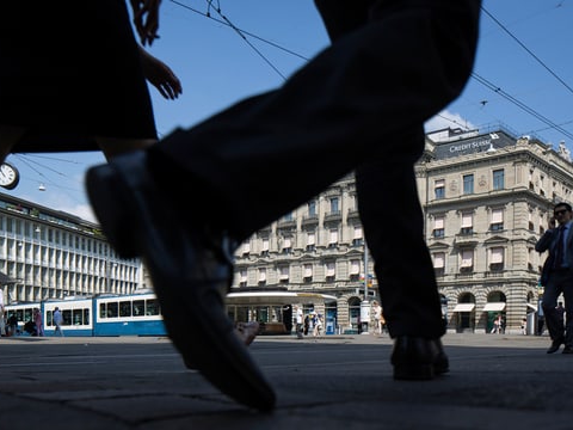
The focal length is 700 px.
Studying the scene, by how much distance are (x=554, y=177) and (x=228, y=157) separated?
58.3m

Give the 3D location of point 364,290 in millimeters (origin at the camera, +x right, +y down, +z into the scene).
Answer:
(4934, 4787, 44298)

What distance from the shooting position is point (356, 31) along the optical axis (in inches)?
49.4

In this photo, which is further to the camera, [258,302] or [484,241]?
[484,241]

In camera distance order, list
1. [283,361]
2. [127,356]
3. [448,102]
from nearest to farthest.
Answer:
[448,102] → [283,361] → [127,356]

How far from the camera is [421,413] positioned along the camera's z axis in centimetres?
109

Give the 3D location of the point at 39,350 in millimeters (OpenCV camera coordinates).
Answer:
(-2382, 1309, 6695)

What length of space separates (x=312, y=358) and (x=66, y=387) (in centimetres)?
256

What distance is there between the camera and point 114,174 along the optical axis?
1114mm

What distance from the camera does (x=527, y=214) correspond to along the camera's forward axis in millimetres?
51373

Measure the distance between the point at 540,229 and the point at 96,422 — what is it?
184 ft

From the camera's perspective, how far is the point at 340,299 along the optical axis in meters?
58.1

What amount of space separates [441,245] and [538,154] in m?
9.92

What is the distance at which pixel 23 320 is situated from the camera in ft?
144

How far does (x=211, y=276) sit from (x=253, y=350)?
540 centimetres

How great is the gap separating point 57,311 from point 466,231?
32178mm

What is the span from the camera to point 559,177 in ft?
184

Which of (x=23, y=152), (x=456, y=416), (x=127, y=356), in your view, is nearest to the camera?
(x=456, y=416)

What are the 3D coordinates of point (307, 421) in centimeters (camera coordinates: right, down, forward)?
(3, 31, 105)

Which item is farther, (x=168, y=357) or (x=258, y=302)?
(x=258, y=302)

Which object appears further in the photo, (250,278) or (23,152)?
(250,278)

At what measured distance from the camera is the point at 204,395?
147 centimetres

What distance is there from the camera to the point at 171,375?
231 cm
